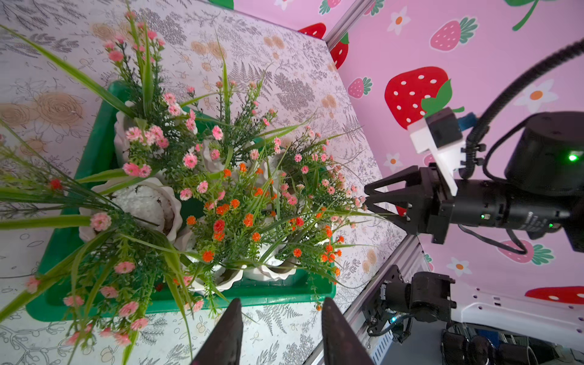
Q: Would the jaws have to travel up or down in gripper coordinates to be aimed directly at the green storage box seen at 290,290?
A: Down
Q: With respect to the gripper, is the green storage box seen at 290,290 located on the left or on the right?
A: Right
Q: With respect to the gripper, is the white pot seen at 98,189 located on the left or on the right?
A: Left
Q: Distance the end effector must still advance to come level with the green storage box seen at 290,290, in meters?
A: 0.179 meters
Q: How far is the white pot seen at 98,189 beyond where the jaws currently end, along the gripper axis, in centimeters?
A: 11.1 centimeters
